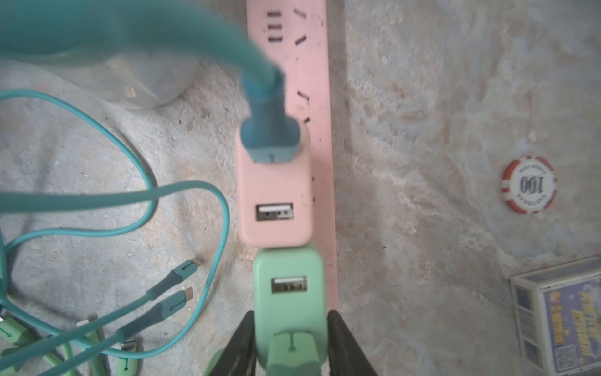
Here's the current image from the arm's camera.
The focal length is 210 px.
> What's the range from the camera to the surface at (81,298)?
I'd estimate 5.6 inches.
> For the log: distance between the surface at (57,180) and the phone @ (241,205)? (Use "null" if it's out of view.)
null
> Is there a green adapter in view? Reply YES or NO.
YES
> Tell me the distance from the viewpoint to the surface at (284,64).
The camera is 4.7 inches from the surface at (284,64).
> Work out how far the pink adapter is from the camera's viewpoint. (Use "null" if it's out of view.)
Around 2.8 inches.
